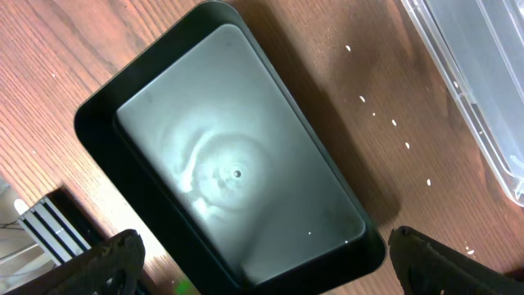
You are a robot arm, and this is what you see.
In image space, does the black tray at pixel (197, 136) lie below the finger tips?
No
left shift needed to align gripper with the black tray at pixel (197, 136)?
Yes
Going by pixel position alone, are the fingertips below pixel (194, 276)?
No
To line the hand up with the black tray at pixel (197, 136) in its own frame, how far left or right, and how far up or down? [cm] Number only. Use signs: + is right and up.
(-6.7, -3.6)
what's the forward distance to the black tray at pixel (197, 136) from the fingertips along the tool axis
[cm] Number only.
17.7
